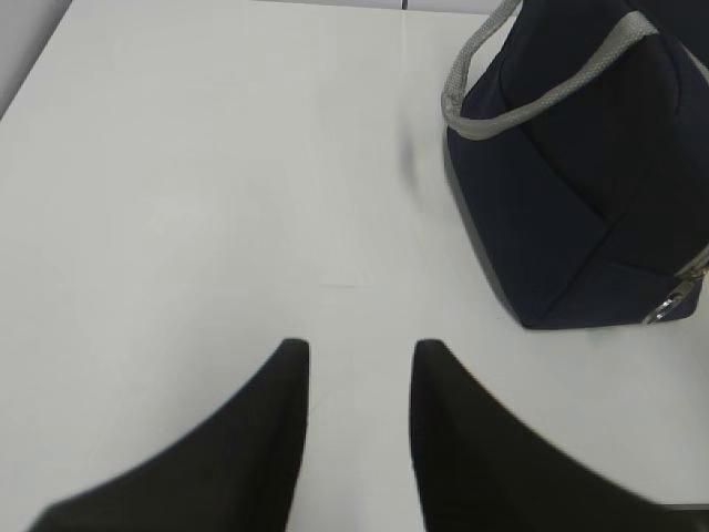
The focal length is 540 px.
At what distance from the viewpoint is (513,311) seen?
1.327 feet

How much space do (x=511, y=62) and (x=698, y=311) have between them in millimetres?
232

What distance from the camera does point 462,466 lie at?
0.077 m

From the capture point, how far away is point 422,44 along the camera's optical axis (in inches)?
24.00

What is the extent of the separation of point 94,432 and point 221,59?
0.390m

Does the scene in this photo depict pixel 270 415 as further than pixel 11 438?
No

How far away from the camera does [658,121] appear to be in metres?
0.291

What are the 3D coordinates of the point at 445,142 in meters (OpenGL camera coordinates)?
(0.086, 0.099, -0.512)

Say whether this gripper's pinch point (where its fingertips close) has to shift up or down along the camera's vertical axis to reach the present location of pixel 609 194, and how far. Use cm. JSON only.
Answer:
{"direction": "up", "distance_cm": 6.3}

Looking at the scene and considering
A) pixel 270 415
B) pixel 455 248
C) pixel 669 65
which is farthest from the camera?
pixel 455 248

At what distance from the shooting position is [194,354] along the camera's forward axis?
1.209 ft

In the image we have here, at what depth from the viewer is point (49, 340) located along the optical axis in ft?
1.206

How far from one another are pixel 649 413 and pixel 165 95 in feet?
1.592

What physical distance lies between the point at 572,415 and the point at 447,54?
40.4 cm

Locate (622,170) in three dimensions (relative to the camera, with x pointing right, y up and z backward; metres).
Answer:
(0.153, 0.045, -0.315)

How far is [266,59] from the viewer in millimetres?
578

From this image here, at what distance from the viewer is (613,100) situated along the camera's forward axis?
31.5cm

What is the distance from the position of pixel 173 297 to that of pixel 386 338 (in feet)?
0.511

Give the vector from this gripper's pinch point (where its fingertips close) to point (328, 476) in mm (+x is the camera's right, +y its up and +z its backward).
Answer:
(-18, -104, -205)

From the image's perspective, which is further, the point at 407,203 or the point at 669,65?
the point at 407,203

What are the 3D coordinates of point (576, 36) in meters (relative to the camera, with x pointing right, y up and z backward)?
(0.138, 0.132, -0.341)

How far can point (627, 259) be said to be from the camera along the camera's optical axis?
33.8 centimetres

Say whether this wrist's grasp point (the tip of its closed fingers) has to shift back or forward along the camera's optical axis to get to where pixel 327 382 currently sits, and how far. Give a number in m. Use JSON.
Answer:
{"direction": "forward", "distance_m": 0.240}

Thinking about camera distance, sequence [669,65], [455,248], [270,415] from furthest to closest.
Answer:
[455,248], [669,65], [270,415]

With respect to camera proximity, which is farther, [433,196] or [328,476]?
[433,196]

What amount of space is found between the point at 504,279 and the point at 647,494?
161 mm

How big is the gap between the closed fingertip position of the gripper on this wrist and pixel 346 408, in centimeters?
24.1
